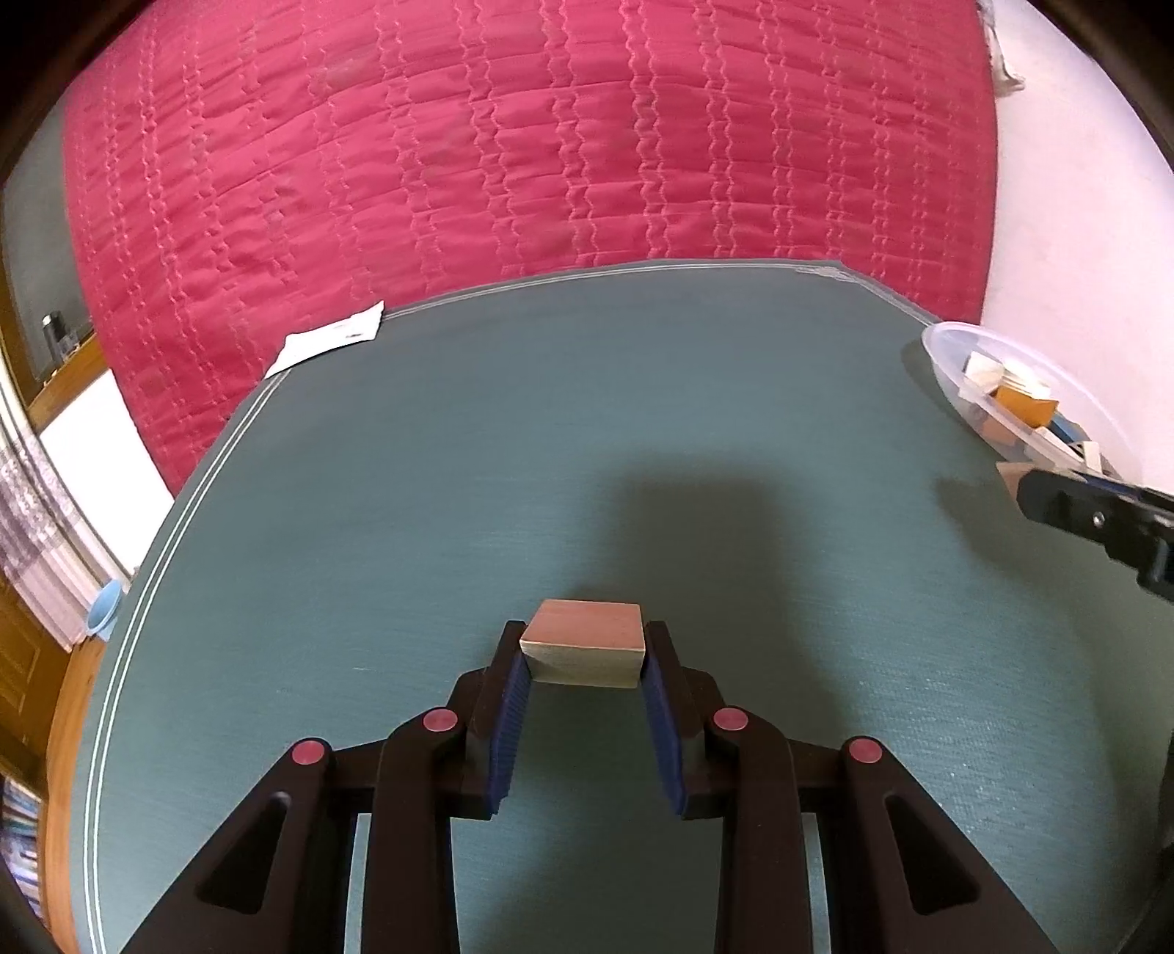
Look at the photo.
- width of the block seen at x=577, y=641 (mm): 31
